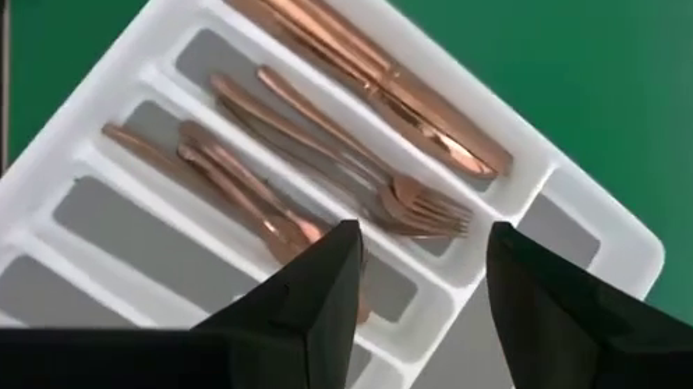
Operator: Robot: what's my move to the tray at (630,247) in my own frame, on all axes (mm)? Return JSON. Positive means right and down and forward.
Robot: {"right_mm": 183, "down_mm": 131, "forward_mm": 206}
